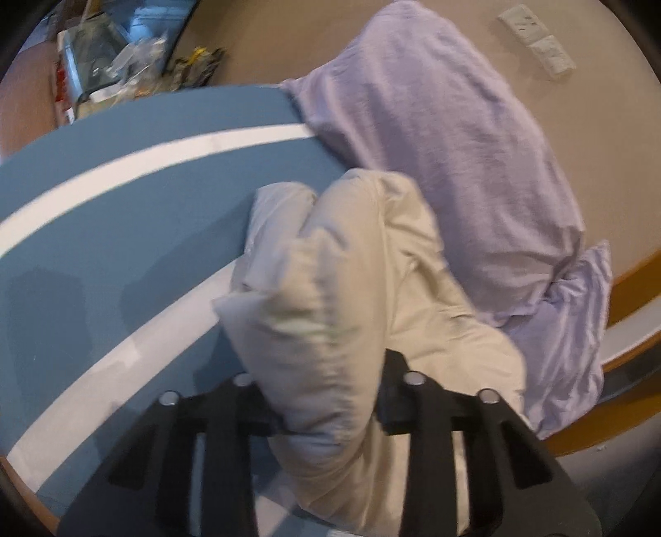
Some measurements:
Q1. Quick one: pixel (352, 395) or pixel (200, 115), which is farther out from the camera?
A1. pixel (200, 115)

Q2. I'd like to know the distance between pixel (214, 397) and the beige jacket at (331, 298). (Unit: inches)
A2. 2.0 inches

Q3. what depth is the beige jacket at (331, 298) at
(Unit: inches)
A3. 2.9 inches

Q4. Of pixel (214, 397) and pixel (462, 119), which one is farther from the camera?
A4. pixel (462, 119)

